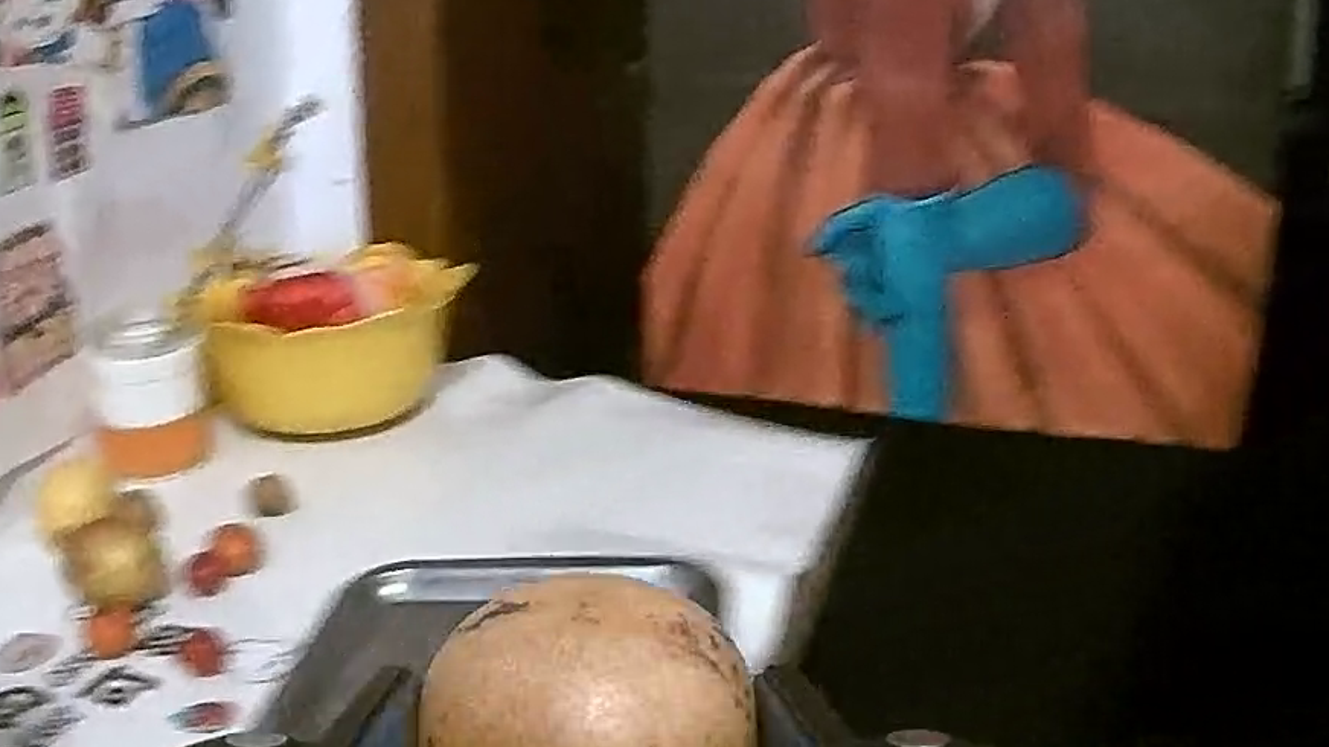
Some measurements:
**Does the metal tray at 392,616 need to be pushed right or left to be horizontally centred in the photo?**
right

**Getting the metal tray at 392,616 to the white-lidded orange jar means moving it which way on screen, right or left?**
left

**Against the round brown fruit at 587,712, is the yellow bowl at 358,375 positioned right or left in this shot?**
left

